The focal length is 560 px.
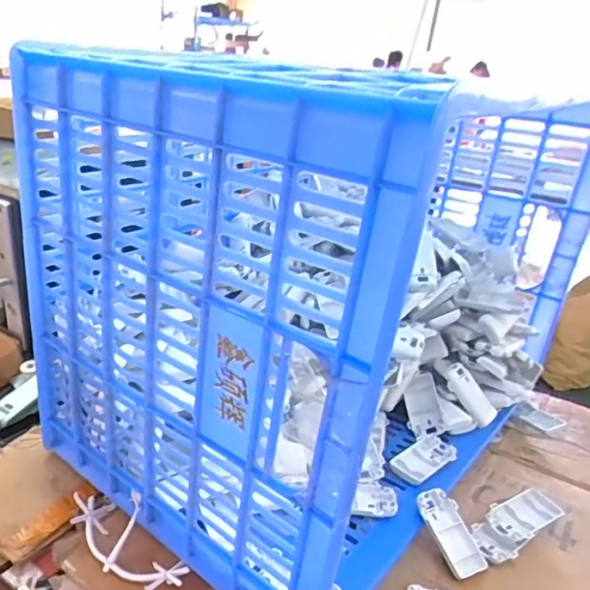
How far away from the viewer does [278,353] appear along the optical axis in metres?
0.405

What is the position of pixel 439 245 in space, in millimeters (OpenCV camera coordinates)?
(203, -69, 831)

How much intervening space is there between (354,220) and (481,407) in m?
0.535

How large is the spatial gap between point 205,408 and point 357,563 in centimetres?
24.6

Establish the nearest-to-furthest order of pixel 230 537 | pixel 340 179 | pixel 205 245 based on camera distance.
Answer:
pixel 340 179
pixel 205 245
pixel 230 537

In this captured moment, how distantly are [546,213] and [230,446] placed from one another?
62.0 centimetres

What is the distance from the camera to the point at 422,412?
2.526 feet

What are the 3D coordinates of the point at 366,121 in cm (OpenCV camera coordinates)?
(3.9, -9.7, 33.0)

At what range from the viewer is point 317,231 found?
1.198 feet

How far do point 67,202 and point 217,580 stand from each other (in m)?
0.385

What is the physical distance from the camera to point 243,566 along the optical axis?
48.9cm

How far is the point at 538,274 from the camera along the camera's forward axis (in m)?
0.859

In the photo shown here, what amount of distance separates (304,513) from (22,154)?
416 mm

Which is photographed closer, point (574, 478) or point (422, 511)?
point (422, 511)

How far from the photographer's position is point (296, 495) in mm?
422

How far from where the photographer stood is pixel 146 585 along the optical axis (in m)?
0.522

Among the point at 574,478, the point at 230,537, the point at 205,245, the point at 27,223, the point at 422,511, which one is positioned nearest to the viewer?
the point at 205,245

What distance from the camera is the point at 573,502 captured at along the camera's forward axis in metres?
0.714

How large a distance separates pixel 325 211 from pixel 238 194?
2.84 inches

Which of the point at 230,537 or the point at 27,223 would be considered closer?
the point at 230,537

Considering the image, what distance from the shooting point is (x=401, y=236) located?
326mm

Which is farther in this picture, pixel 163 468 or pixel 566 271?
pixel 566 271

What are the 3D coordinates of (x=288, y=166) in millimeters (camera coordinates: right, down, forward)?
(-5, -81, 363)
